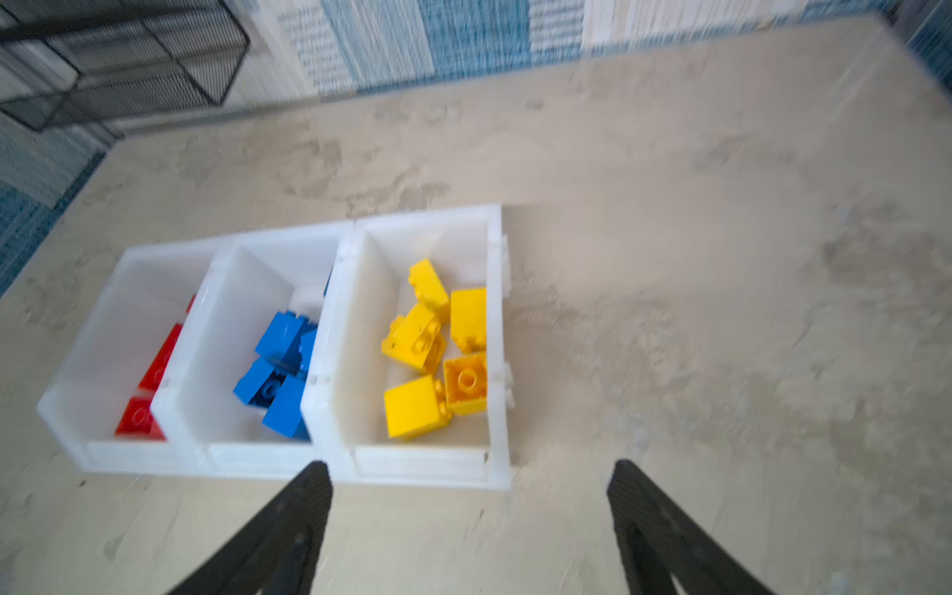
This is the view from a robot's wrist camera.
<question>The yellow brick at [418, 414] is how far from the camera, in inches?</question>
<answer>9.5</answer>
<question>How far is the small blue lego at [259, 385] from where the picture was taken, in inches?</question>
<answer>10.2</answer>
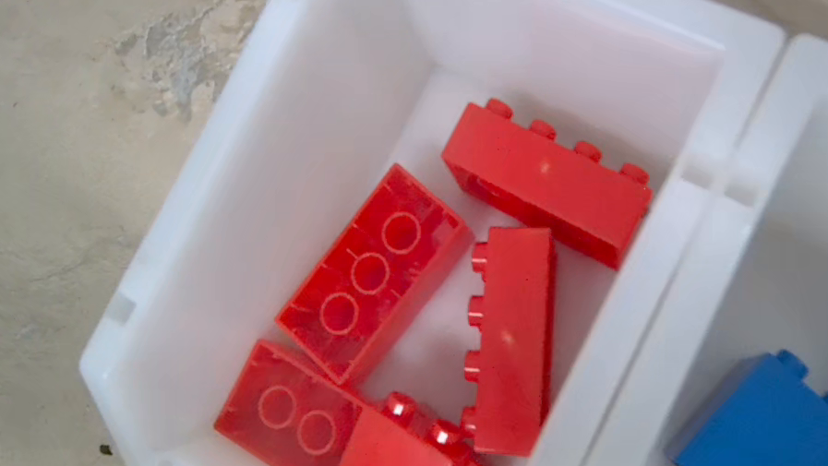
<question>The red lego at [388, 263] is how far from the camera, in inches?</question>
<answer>8.1</answer>
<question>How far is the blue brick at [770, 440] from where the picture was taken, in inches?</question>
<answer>6.6</answer>
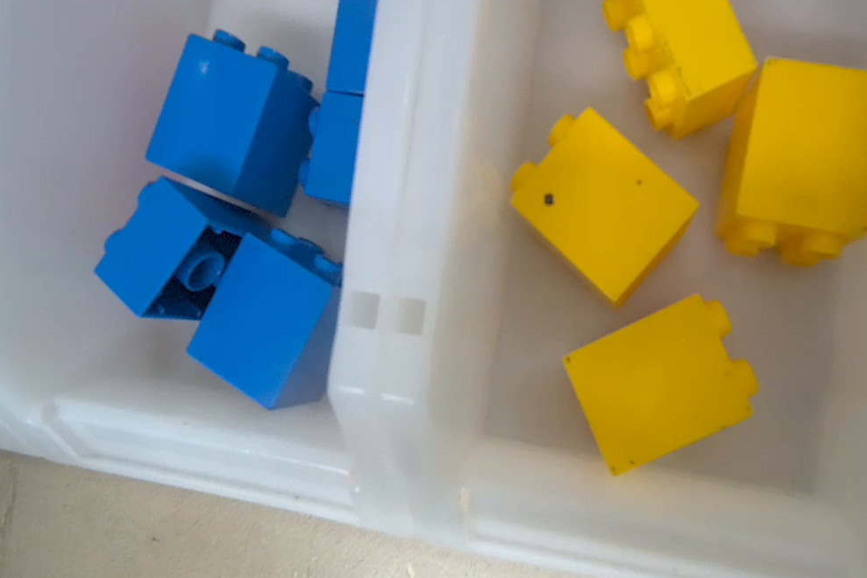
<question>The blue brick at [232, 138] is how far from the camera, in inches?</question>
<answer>6.9</answer>
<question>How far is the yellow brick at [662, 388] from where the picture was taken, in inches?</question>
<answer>6.0</answer>
